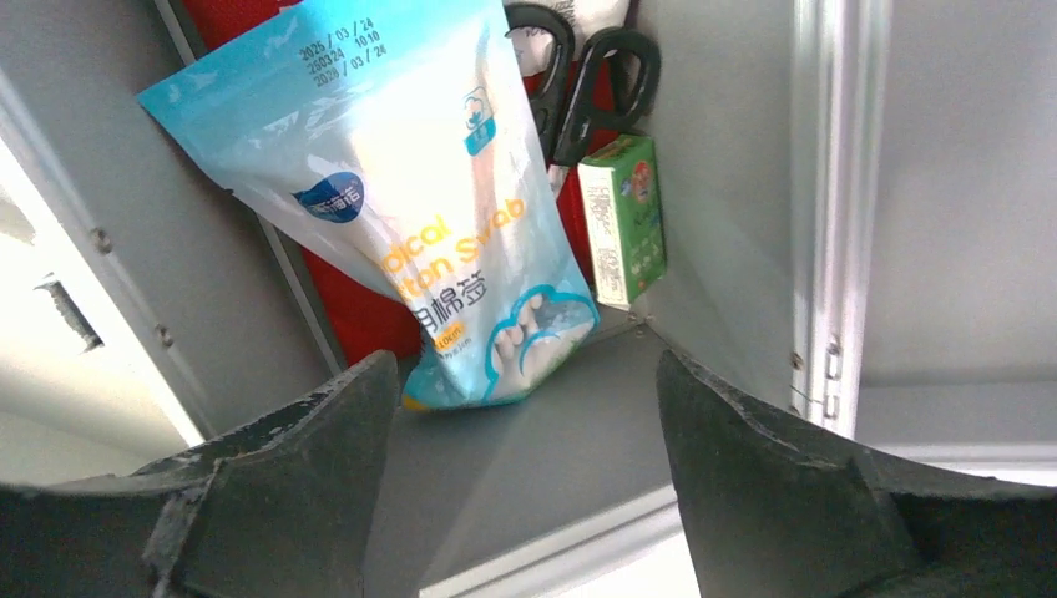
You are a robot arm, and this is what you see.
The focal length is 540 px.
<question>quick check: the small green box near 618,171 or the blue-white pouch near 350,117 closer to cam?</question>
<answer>The blue-white pouch is nearer the lens.</answer>
